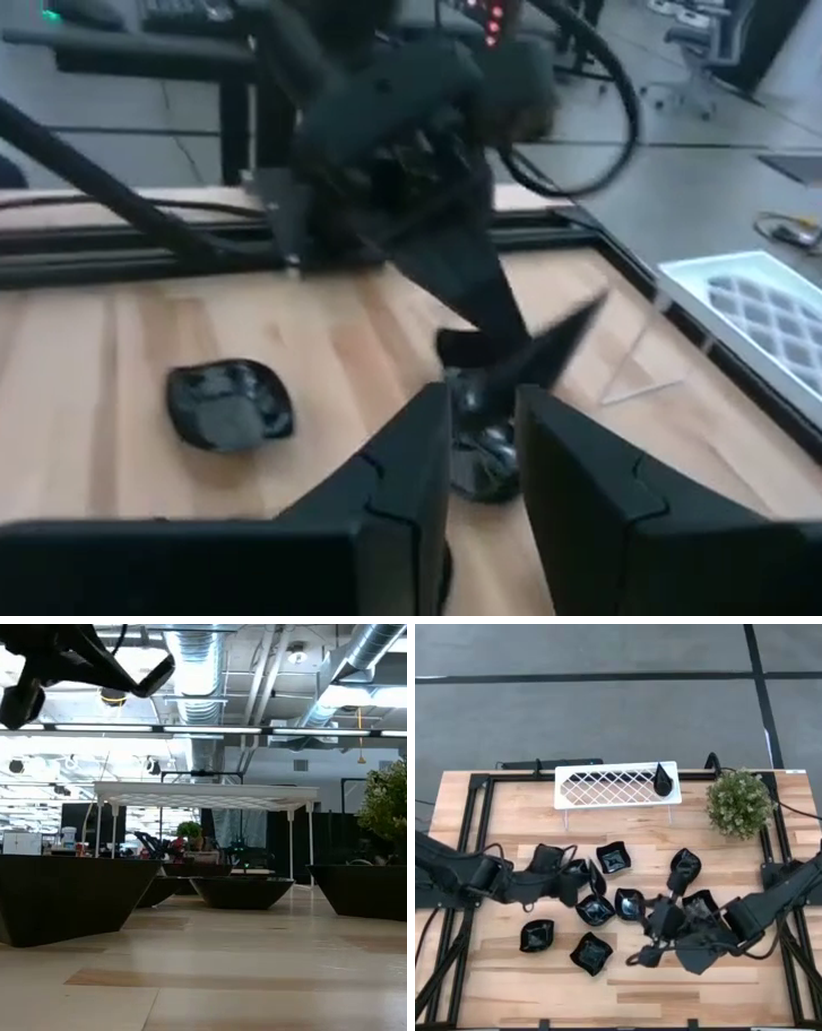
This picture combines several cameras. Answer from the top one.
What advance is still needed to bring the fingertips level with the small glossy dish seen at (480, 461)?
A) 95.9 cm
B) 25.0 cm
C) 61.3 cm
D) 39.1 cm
B
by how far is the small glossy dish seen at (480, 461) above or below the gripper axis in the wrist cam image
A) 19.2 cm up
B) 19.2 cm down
B
